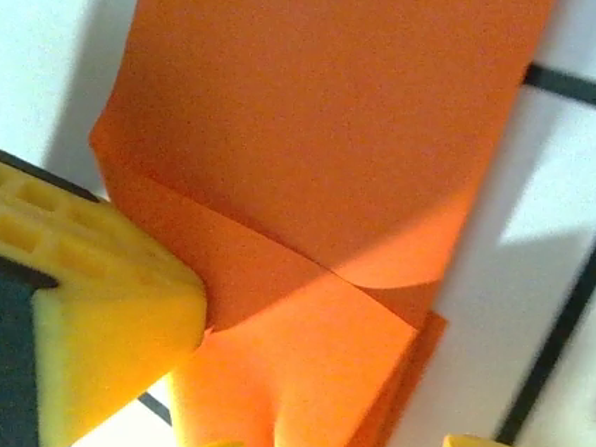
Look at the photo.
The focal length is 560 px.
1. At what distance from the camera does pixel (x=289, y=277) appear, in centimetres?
11.7 centimetres from the camera.
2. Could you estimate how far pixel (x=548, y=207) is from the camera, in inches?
3.6 inches or so.
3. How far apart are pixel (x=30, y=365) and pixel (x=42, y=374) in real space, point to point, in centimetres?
Somewhere around 0.3 centimetres.
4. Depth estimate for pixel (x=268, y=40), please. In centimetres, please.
Its depth is about 12.2 centimetres.
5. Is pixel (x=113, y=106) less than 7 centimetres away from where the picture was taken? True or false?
False.
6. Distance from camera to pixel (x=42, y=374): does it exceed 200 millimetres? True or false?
False.
